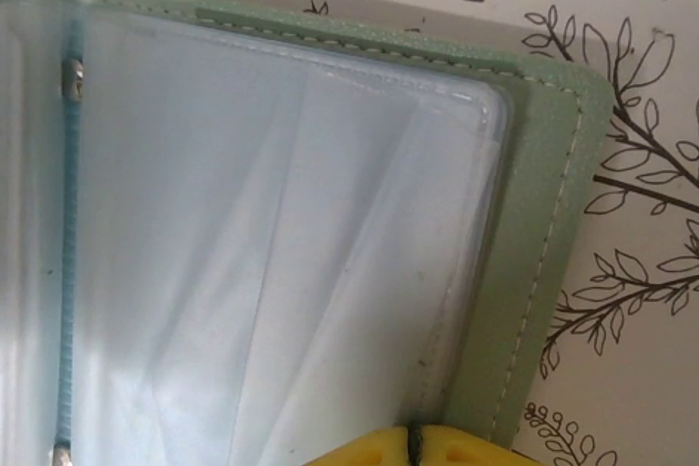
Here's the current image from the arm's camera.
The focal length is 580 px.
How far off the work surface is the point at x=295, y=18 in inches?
Its height is 0.0 inches.
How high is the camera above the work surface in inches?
It's 3.3 inches up.
